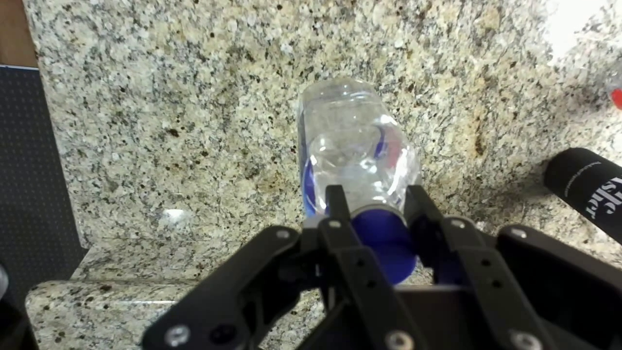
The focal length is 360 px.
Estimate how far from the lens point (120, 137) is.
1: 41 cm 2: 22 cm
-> 1: 41 cm
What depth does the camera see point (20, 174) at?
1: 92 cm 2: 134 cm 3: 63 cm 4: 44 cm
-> 2: 134 cm
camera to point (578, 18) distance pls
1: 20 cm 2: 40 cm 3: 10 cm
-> 2: 40 cm
